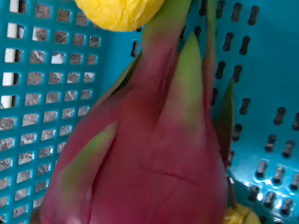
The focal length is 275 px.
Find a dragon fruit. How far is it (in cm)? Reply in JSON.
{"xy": [134, 192], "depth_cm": 10.0}
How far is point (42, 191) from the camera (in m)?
0.168
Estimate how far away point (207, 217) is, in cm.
10.8
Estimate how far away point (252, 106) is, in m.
0.154
